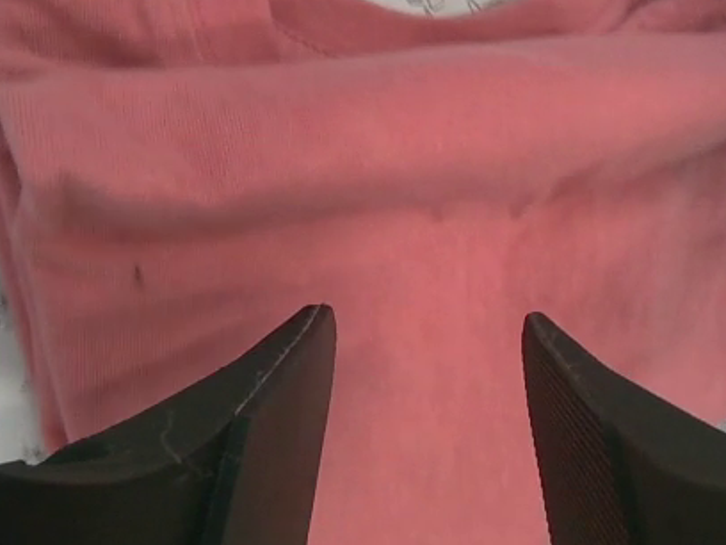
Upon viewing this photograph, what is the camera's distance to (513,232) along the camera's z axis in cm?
21.7

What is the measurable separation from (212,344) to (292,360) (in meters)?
0.057

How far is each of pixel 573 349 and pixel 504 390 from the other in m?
0.125

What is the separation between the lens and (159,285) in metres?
0.151

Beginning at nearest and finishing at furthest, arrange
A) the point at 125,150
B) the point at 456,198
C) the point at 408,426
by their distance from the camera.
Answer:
the point at 125,150 → the point at 456,198 → the point at 408,426

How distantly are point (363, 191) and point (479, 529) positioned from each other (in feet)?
0.461

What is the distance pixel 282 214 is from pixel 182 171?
0.028 metres

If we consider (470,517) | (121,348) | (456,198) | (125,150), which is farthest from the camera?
(470,517)

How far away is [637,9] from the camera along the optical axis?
0.742 ft

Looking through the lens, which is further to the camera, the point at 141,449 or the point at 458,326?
the point at 458,326

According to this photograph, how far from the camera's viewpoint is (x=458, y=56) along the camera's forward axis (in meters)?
0.167

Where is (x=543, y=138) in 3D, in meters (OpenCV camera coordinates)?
(0.047, -0.035, 0.176)

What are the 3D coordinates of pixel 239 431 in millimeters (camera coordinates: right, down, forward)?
(-14, 19, 85)

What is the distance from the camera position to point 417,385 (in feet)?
0.694

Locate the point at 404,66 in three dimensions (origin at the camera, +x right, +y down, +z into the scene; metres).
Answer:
(0.010, -0.047, 0.159)

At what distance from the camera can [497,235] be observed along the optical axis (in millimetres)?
214

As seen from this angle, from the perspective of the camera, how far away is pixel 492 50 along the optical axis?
172 mm

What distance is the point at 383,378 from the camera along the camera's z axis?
0.203m

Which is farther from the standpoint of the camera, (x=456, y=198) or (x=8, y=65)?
(x=456, y=198)

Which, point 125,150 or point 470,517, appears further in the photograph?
point 470,517

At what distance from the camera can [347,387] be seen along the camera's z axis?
0.647ft

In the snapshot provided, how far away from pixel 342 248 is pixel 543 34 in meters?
0.094

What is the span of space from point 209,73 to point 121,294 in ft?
0.158
